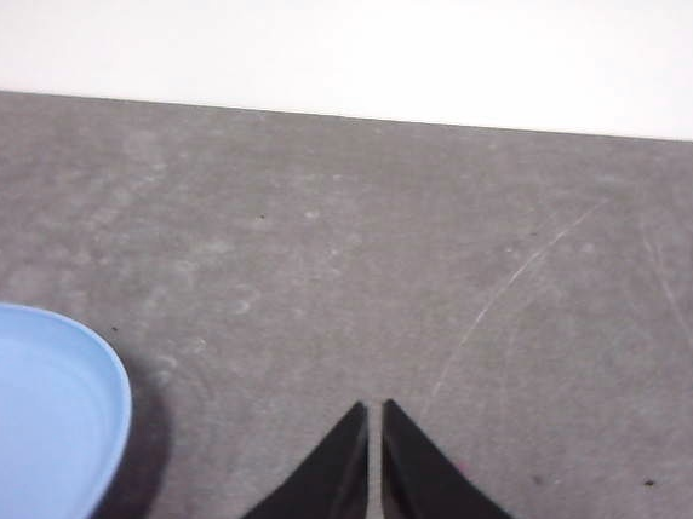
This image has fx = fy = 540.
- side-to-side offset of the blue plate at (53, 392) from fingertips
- 157 millimeters left
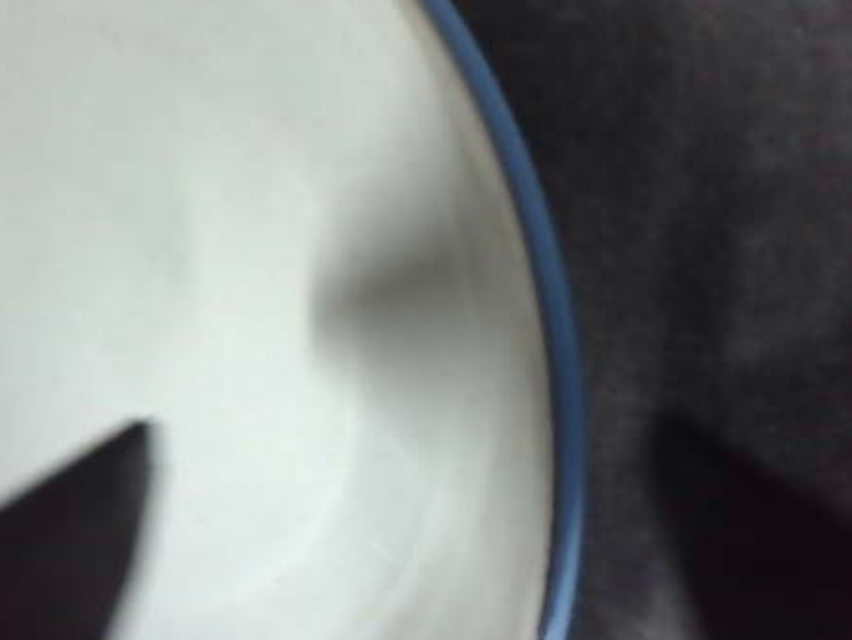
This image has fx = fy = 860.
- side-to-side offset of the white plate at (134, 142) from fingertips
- 52 millimeters left
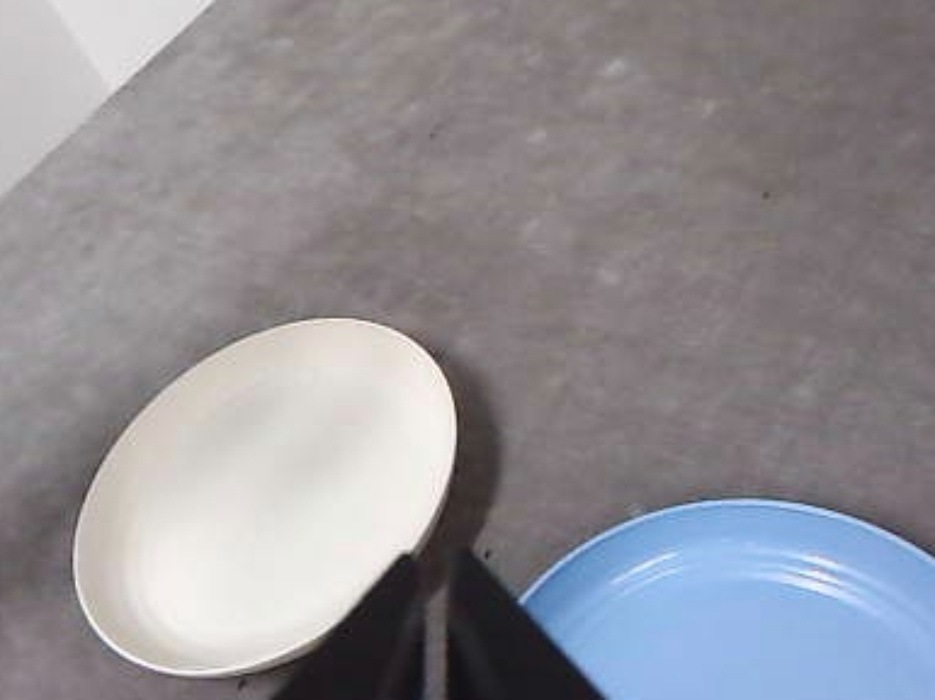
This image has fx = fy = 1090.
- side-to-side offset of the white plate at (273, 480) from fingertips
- 79 millimeters left
